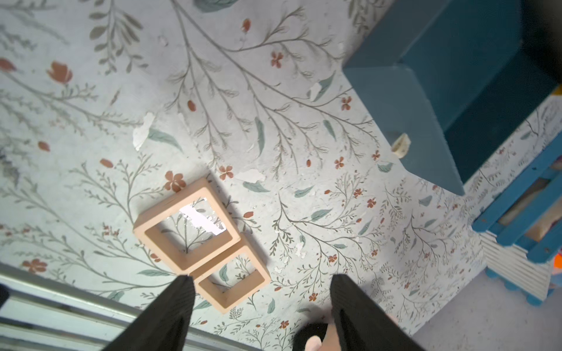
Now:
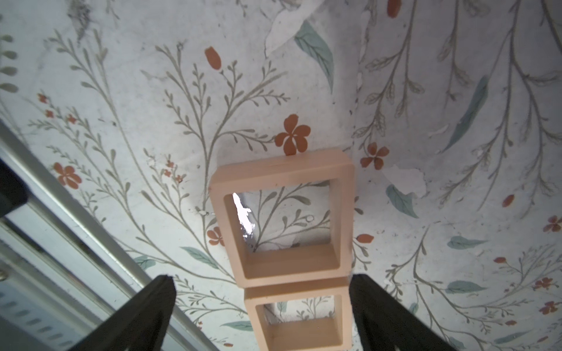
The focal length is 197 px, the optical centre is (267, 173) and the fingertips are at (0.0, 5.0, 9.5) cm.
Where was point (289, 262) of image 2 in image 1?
[207, 248]
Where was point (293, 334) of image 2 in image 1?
[237, 290]
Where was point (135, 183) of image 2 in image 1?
[86, 248]
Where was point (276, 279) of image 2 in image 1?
[201, 262]
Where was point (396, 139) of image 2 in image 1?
[231, 160]
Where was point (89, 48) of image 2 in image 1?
[24, 187]
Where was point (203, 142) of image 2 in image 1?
[122, 207]
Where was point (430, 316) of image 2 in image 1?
[314, 238]
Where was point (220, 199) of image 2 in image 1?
[142, 234]
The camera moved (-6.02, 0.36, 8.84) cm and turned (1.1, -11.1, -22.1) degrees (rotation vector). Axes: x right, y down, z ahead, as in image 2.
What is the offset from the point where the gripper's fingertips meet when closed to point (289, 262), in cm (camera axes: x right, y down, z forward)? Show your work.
Match in image 1: (207, 248)
Lens distortion: small
With the camera's turn undone = (207, 248) rotated by (-1.1, 11.1, 22.1) degrees = (223, 229)
Parallax in x = 223 − 289 = -66 px
Pixels from centre = 223 − 267 = -44 px
Depth = (focal length × move right − pixels from centre × move ahead) / parallax = (197 × (-6.02) − (-44) × 8.84) / (-66) = (-1185.94 − (-388.96)) / (-66) = -796.98 / (-66) = 12.1 cm
Right of the camera ≈ 1.3 cm
Down from the camera ≈ 5.1 cm
Offset = (right, down, depth) − fingertips = (1.3, 5.1, 12.1) − (0.0, 5.0, 9.5) = (1.3, 0.1, 2.6) cm
Is that point where the fingertips would close? no
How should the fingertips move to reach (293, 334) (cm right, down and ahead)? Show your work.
Match in image 1: (237, 290)
Lens distortion: small
With the camera's turn undone = (237, 290) rotated by (-1.1, 11.1, 22.1) degrees = (233, 279)
Parallax in x = 233 − 293 = -60 px
Pixels from centre = 233 − 267 = -34 px
Depth = (focal length × move right − pixels from centre × move ahead) / parallax = (197 × (-6.02) − (-34) × 8.84) / (-60) = (-1185.94 − (-300.56)) / (-60) = -885.38 / (-60) = 14.8 cm
Right of the camera ≈ 2.0 cm
Down from the camera ≈ 11.4 cm
Offset = (right, down, depth) − fingertips = (2.0, 11.4, 14.8) − (0.0, 5.0, 9.5) = (2.0, 6.4, 5.3) cm
Is that point where the fingertips would close? no
